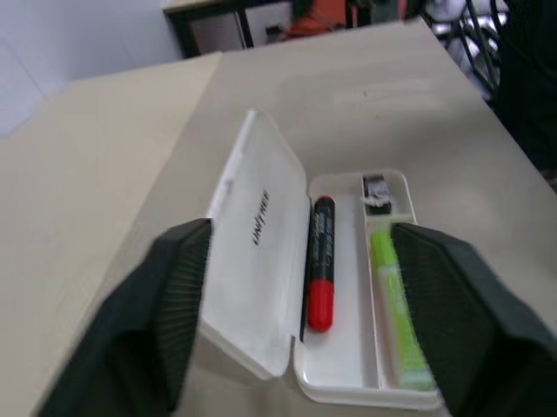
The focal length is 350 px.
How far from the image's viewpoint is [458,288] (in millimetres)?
67

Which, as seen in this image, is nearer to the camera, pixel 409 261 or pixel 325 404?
pixel 409 261

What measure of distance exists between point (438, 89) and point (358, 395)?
0.400 m

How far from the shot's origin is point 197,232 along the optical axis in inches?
3.55

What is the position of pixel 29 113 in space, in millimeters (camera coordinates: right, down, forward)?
(-481, -189, 661)

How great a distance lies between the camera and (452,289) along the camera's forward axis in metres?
0.069

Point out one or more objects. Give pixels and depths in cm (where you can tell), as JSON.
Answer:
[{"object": "red marker", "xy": [321, 261], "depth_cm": 24.6}, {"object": "green marker", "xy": [396, 301]}]

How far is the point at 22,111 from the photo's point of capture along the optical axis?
2.122 feet

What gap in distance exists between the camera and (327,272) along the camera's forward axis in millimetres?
240

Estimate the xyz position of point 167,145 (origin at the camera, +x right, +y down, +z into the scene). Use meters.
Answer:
(-0.152, -0.090, 0.477)

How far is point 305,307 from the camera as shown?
0.760 feet

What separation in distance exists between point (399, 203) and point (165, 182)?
265 mm

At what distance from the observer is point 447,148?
340mm

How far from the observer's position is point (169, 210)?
0.362 meters

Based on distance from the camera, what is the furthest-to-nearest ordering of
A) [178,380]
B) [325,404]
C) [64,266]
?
[64,266], [325,404], [178,380]

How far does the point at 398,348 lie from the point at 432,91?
14.07 inches

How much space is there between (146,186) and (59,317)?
174mm

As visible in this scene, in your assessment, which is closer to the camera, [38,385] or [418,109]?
[38,385]
